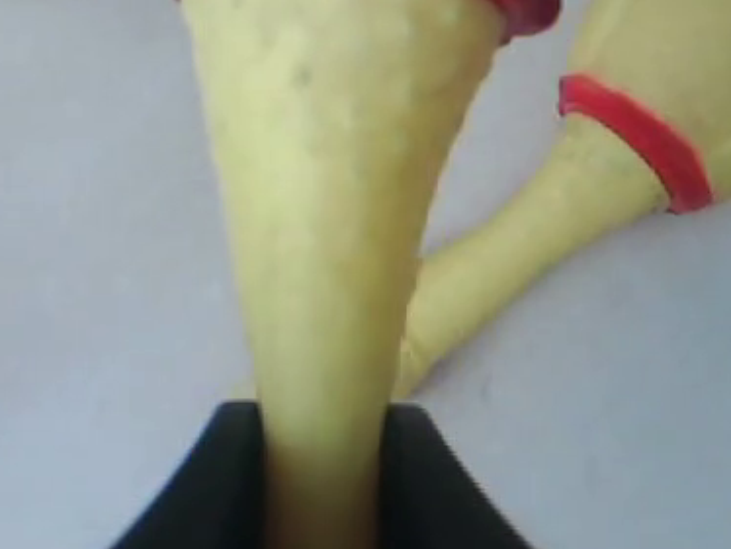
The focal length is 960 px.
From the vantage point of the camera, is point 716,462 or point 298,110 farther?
point 716,462

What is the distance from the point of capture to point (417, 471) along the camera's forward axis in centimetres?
9.9

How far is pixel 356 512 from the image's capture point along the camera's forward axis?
0.348 ft

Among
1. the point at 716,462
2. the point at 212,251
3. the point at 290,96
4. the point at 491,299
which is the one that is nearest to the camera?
the point at 290,96

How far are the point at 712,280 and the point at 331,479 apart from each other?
238 millimetres

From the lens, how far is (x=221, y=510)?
0.294 feet

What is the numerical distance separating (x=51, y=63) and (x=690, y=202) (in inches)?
9.10

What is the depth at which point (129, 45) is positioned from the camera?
0.350m

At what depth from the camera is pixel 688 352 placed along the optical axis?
313 mm

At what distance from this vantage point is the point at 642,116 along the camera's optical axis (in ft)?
0.874

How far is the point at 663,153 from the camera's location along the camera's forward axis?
26.8cm

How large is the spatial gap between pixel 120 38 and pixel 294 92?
0.904 ft

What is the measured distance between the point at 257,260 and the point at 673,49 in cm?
19.4

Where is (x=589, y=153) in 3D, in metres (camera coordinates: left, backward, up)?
(-0.062, -0.272, 0.034)

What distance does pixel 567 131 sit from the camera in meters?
0.279

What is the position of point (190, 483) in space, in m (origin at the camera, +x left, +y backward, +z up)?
(0.017, -0.095, -0.020)

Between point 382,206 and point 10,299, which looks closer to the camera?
point 382,206

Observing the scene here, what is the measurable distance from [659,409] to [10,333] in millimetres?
225

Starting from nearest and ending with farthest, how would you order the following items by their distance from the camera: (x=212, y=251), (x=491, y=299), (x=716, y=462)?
(x=491, y=299) < (x=716, y=462) < (x=212, y=251)

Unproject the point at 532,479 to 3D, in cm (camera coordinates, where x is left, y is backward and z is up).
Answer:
(-5.3, -31.7, -6.5)

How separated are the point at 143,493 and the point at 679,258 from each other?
0.641 ft

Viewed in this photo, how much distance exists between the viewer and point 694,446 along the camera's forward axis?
311 mm
